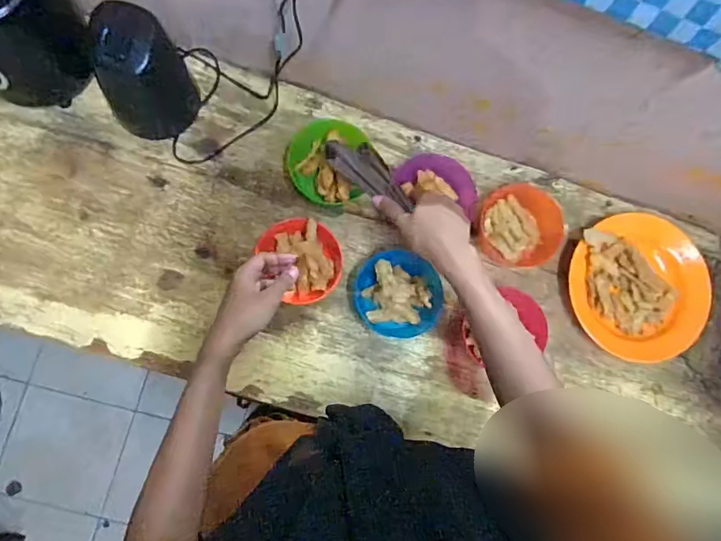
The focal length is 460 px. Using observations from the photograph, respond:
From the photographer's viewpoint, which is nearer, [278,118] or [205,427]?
[205,427]

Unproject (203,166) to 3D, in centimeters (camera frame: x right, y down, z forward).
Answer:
(-21.9, -14.1, 66.5)

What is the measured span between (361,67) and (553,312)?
1.396 ft

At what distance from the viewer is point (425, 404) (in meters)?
0.627

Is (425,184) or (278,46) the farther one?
(425,184)

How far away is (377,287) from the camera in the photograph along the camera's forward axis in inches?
24.88

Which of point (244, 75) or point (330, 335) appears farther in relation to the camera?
point (244, 75)

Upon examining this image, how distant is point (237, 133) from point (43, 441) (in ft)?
3.623

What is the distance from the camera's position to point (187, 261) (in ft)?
2.079

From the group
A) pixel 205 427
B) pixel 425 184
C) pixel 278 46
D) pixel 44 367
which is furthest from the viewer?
pixel 44 367

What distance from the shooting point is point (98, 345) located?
23.41 inches

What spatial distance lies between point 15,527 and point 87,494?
0.617 feet

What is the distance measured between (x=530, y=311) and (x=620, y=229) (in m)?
0.191

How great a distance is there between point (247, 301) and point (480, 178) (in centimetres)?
41.3

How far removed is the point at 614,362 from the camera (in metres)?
0.671

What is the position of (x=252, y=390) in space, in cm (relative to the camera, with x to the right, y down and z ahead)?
(-14.4, 16.3, 60.4)

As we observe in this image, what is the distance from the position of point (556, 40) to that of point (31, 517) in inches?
61.99

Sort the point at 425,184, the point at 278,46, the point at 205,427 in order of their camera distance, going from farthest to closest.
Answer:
the point at 425,184 → the point at 278,46 → the point at 205,427

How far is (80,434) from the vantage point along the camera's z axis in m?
1.246

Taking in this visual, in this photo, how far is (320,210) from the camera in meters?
0.673

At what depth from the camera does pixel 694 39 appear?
1.374 ft

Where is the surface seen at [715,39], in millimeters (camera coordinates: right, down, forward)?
(296, -190, 413)

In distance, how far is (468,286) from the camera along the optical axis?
18.58 inches
